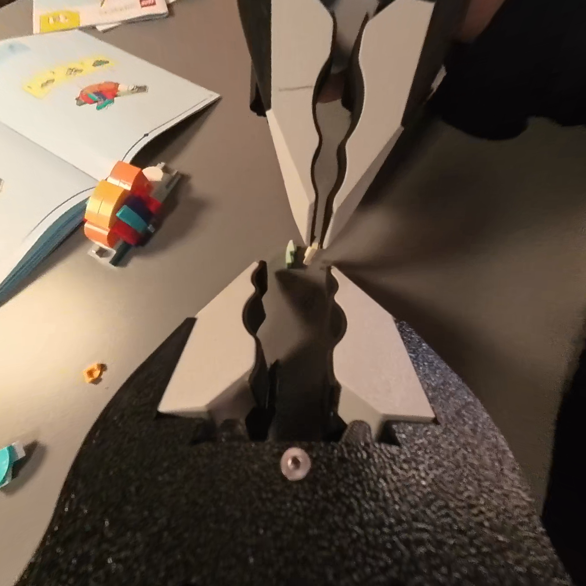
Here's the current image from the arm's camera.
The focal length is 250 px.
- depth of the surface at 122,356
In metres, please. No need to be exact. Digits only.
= 0.14
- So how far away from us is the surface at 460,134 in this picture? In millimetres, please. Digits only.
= 204
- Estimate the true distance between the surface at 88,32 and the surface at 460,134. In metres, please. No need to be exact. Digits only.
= 0.36
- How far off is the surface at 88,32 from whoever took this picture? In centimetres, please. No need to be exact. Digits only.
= 24
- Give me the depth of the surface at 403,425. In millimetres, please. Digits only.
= 60
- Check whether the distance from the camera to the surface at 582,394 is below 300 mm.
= yes
